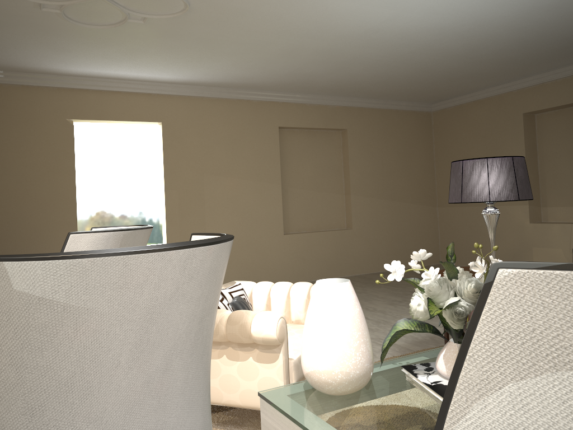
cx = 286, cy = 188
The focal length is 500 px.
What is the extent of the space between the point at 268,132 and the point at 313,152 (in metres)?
0.76

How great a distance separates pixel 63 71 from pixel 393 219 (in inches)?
177

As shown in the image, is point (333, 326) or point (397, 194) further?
point (397, 194)

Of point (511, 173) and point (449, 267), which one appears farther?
point (511, 173)

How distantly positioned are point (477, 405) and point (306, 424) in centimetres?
694

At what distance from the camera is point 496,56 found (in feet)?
16.4

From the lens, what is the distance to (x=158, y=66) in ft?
15.7

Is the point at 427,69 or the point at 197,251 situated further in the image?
the point at 427,69

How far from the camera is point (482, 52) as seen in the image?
483 centimetres

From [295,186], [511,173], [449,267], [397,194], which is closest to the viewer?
[449,267]

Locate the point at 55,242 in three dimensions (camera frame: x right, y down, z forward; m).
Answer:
(-2.27, 0.53, 4.88)

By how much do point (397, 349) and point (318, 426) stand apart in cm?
387

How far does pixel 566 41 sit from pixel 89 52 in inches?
170

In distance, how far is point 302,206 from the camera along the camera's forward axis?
6387 mm

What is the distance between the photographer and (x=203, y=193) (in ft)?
18.5

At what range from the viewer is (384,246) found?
6.79 m

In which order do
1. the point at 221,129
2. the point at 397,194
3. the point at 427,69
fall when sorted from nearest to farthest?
the point at 427,69 → the point at 221,129 → the point at 397,194

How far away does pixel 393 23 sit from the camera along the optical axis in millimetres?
3933

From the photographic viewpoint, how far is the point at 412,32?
4165 millimetres

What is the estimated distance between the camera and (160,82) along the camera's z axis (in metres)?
5.41

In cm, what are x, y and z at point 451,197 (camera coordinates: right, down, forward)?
(99, 5, 297)

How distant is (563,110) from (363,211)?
8.77 feet

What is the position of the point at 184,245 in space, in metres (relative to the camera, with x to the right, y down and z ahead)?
(-0.12, 0.07, 0.59)
